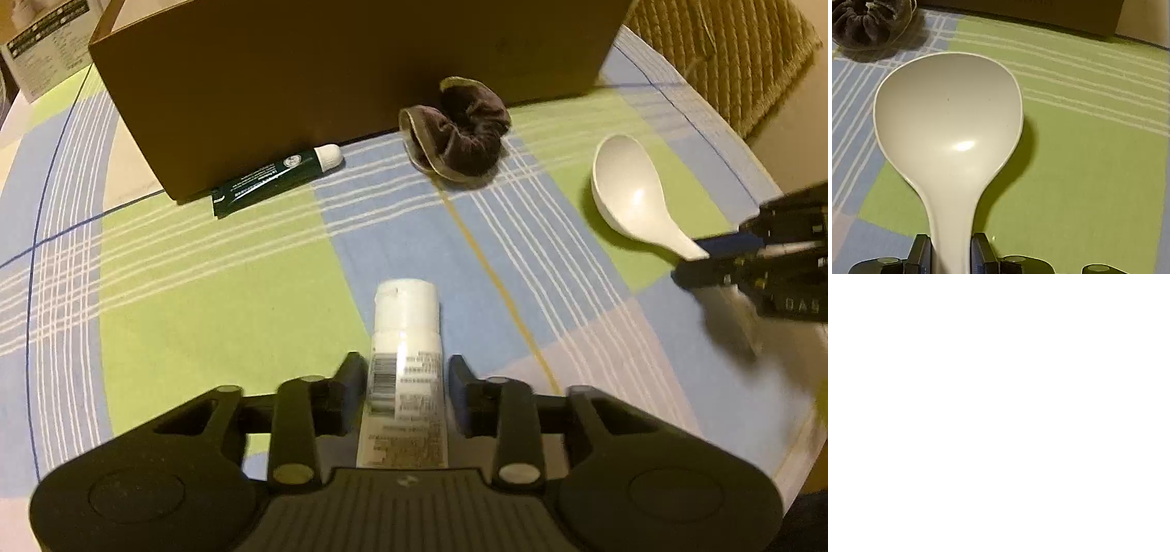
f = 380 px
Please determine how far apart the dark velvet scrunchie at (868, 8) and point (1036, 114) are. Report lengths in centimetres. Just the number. 12.5
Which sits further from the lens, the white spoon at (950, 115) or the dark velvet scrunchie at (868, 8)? dark velvet scrunchie
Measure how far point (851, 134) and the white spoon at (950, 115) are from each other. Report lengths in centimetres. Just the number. 7.0
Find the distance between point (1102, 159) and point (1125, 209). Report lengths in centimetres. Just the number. 3.0
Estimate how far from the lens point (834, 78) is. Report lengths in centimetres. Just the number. 22.9
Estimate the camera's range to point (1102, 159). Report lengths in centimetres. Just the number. 19.7
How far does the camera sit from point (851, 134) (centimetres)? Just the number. 20.4
